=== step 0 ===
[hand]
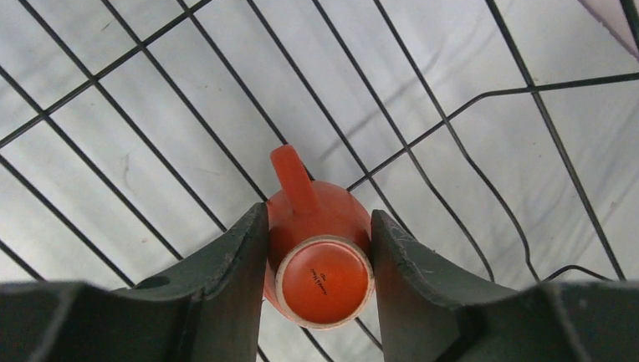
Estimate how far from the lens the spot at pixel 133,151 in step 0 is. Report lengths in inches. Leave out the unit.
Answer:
7.6
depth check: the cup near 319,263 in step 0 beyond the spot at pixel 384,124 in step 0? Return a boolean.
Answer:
False
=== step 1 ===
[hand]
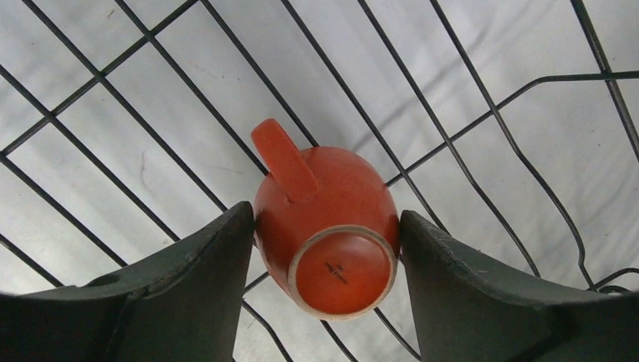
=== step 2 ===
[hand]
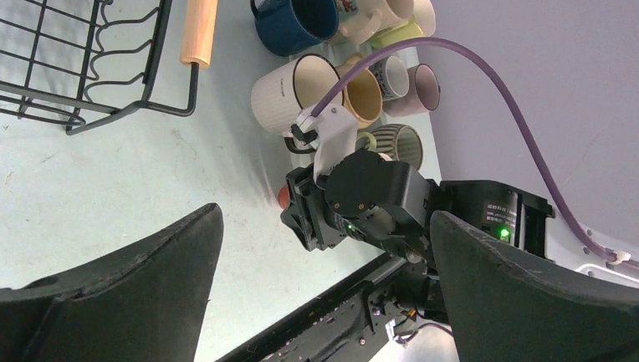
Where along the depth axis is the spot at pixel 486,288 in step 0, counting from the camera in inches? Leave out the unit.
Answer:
2.7
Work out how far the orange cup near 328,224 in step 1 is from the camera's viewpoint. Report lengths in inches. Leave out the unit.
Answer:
4.5
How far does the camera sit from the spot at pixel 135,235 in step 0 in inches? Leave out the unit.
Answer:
8.0
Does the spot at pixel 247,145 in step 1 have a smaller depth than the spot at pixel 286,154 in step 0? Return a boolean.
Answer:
False
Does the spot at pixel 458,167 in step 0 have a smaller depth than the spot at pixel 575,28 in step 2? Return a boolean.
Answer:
True
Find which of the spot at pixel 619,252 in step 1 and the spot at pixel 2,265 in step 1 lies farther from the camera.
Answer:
spot at pixel 619,252 in step 1
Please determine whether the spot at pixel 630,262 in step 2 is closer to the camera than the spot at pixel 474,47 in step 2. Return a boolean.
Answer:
True
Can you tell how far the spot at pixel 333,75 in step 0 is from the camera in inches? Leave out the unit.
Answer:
8.1
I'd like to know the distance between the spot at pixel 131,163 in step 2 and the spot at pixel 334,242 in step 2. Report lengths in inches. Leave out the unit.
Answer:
9.0
